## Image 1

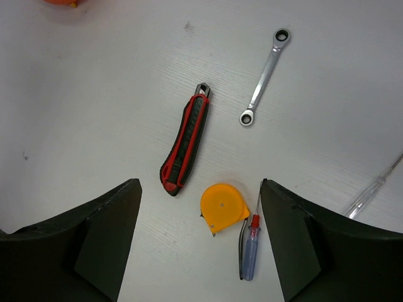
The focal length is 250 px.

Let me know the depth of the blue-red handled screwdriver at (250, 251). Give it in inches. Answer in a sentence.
The estimated depth of the blue-red handled screwdriver at (250, 251) from the camera is 12.3 in.
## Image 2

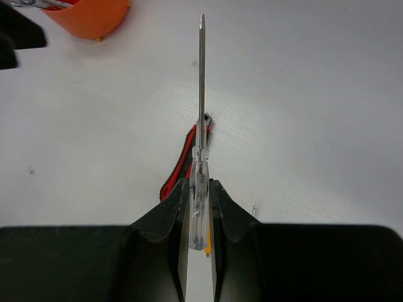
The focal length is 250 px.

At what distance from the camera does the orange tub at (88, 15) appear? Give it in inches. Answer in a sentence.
From the viewpoint of this photo, the orange tub at (88, 15) is 16.2 in away.
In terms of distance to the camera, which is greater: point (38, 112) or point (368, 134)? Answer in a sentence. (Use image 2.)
Checking point (38, 112) against point (368, 134), the farther from the camera turns out to be point (38, 112).
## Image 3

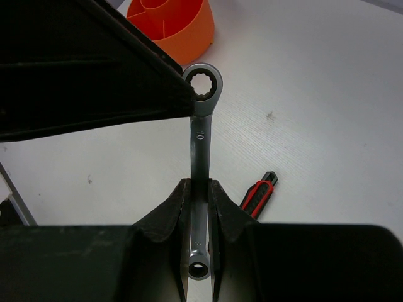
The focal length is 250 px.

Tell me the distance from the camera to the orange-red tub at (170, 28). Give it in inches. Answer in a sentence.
The range from the camera to the orange-red tub at (170, 28) is 17.4 in.
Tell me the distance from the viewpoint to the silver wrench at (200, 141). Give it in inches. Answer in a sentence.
The camera sees the silver wrench at (200, 141) at a depth of 5.3 in.
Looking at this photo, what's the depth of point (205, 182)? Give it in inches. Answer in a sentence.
Point (205, 182) has a depth from the camera of 5.6 in.
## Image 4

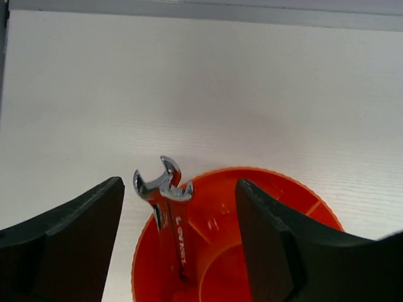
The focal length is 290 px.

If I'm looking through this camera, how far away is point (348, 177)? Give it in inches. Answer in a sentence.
As far as I can tell, point (348, 177) is 11.5 in from the camera.
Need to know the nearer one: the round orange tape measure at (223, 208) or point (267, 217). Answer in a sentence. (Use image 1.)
Comparing the round orange tape measure at (223, 208) with point (267, 217), the nearer to the camera is point (267, 217).
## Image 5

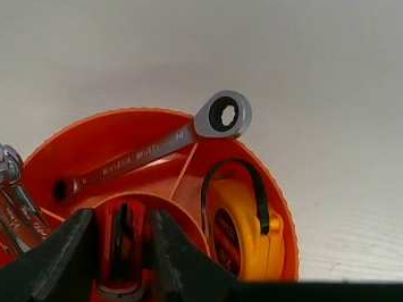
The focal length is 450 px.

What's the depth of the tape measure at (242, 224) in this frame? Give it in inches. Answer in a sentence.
From the viewpoint of this photo, the tape measure at (242, 224) is 8.7 in away.
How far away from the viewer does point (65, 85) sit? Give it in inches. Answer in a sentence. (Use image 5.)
As far as I can tell, point (65, 85) is 12.4 in from the camera.
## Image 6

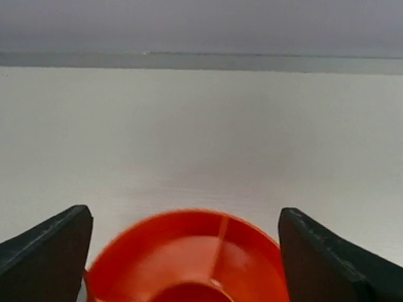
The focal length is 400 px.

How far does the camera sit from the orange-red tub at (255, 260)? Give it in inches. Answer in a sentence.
Relative to the camera, the orange-red tub at (255, 260) sits at a depth of 10.5 in.
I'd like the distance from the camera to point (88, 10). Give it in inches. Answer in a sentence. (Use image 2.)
Along the camera's viewing axis, point (88, 10) is 15.8 in out.
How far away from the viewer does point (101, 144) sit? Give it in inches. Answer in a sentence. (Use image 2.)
From the lens, point (101, 144) is about 16.8 in away.
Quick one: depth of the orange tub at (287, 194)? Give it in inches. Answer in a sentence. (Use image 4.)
From the lens, the orange tub at (287, 194) is about 8.1 in away.
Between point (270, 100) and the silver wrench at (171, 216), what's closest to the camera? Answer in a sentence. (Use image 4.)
In the comparison between point (270, 100) and the silver wrench at (171, 216), the closer to the camera is the silver wrench at (171, 216).
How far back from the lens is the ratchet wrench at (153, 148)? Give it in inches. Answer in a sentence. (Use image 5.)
Along the camera's viewing axis, the ratchet wrench at (153, 148) is 8.8 in out.
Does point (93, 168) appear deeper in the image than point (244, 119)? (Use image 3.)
Yes
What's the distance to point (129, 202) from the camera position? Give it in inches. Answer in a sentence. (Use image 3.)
Point (129, 202) has a depth from the camera of 17.3 in.
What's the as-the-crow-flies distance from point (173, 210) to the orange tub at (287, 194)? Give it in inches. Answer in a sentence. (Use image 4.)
The estimated distance from the orange tub at (287, 194) to point (173, 210) is 3.3 in.
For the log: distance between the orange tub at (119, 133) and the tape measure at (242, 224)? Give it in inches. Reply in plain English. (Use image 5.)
Straight-line distance, the orange tub at (119, 133) to the tape measure at (242, 224): 3.1 in.
